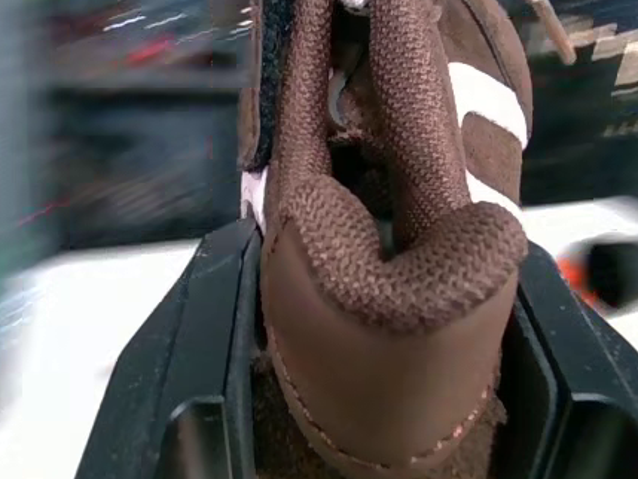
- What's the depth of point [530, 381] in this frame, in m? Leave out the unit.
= 0.07
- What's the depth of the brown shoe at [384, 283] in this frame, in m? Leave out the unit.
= 0.06
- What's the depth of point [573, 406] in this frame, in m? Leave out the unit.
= 0.06
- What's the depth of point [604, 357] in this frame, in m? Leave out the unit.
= 0.07
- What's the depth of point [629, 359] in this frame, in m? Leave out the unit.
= 0.07
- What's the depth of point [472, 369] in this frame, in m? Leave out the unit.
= 0.06
